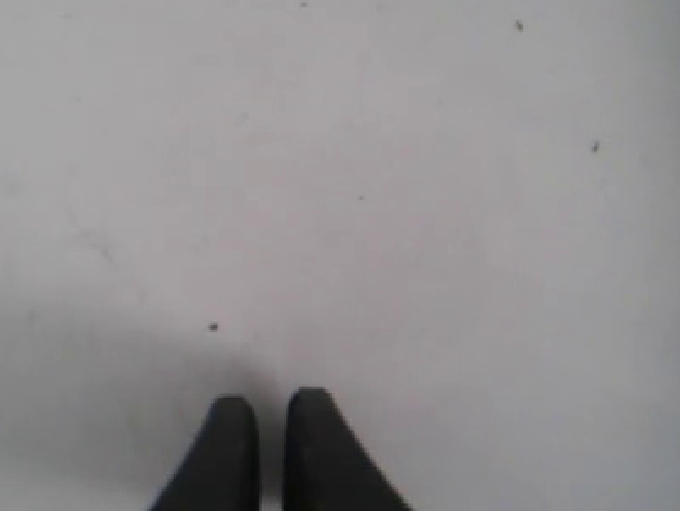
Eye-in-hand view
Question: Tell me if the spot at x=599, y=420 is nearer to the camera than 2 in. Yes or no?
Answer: no

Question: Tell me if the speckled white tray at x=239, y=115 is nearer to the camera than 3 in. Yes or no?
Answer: no

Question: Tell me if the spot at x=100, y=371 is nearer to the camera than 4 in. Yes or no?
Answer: no

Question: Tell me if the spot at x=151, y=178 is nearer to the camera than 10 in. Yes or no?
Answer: yes

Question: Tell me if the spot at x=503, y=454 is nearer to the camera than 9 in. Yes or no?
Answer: yes

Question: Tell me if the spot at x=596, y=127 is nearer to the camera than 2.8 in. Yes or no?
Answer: no

